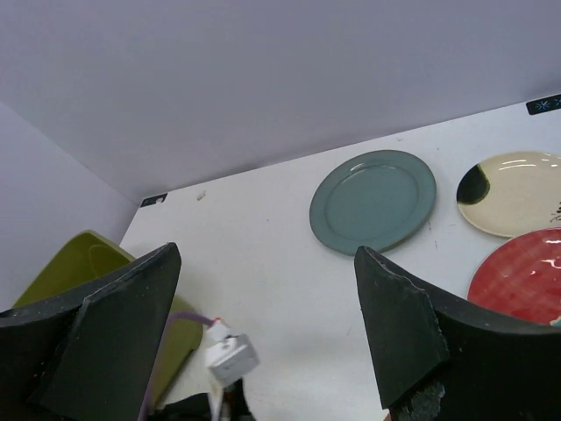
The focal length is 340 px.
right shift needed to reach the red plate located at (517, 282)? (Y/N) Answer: Y
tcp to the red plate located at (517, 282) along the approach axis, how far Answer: 115 millimetres
